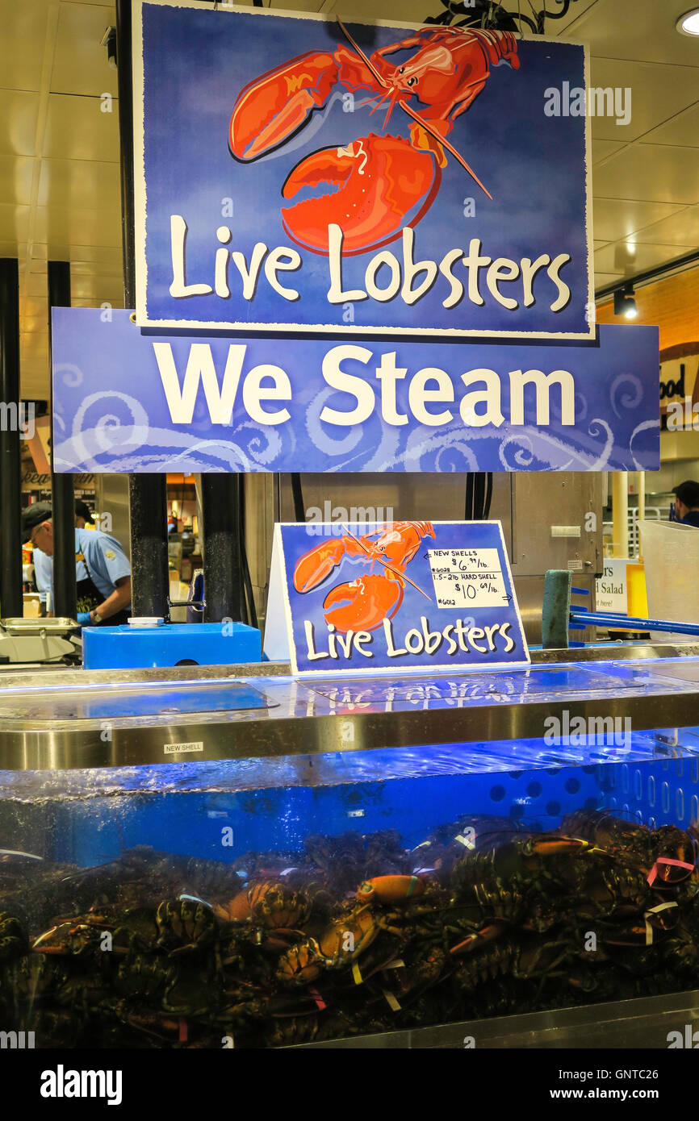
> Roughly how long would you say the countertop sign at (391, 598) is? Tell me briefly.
Around 0.44m long.
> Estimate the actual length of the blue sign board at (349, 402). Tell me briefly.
Around 1.08m, longest side.
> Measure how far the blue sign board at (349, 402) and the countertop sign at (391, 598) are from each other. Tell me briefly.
approx 0.36m
